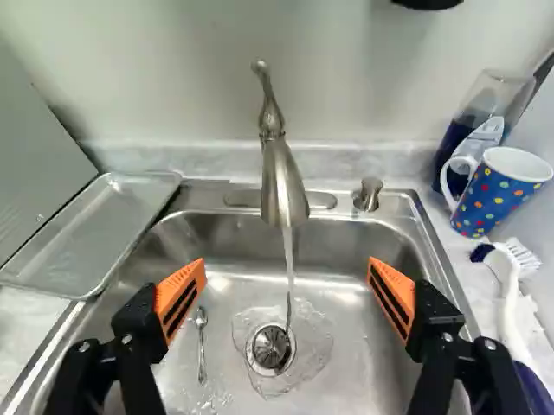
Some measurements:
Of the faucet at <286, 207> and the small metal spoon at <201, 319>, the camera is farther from the small metal spoon.
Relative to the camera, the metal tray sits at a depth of 0.39 m.
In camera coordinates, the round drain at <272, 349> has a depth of 0.48 m.
